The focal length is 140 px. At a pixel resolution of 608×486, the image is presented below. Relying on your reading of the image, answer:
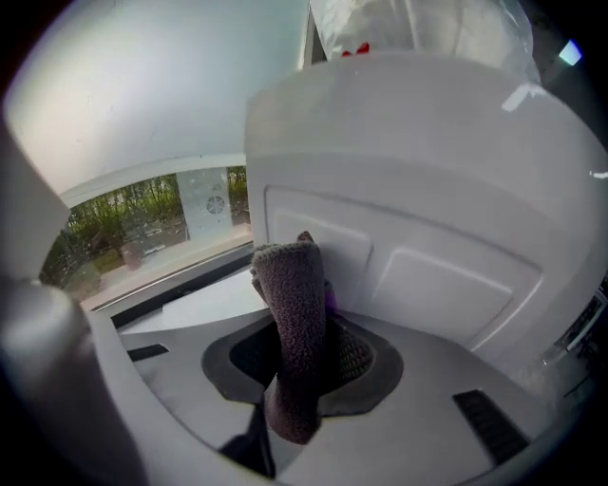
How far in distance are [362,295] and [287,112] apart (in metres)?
0.12

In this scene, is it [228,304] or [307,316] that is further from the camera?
[228,304]

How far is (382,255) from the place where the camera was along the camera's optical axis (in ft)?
0.23

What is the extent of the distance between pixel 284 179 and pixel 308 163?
2.2cm

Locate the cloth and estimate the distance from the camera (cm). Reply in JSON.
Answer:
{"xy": [291, 312], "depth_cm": 7.2}

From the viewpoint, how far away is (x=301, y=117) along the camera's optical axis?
67mm

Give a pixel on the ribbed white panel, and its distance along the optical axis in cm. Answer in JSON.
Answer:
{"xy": [418, 255], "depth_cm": 5.8}

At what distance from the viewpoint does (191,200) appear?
0.69 meters

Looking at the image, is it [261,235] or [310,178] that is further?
[261,235]

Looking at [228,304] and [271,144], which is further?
[228,304]

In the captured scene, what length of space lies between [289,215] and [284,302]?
0.189 ft

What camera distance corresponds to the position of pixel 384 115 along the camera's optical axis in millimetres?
44

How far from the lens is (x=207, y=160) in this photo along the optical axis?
0.38m

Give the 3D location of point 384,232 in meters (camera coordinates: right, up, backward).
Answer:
(0.038, 0.004, -0.065)

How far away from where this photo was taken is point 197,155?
34.8cm

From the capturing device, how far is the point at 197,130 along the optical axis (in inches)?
12.70

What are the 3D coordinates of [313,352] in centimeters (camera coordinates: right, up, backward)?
(0.4, -6.7, -7.2)

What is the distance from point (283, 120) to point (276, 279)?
0.10 m

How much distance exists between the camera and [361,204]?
2.63 inches
